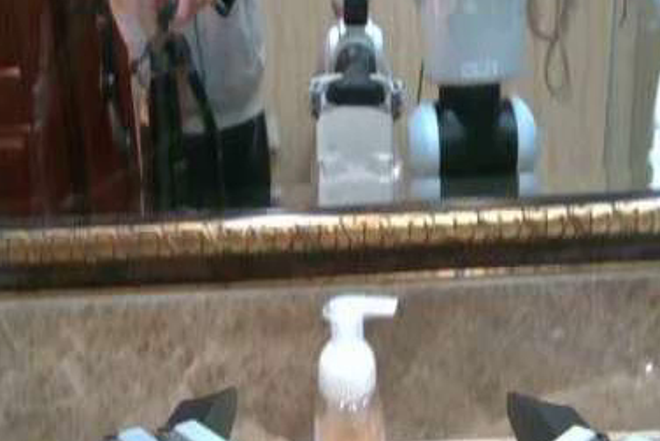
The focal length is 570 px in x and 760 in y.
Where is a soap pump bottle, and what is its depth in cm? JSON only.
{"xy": [350, 412], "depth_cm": 32.2}
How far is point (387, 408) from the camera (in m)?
0.419
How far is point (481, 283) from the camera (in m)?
0.401
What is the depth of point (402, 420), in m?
0.421
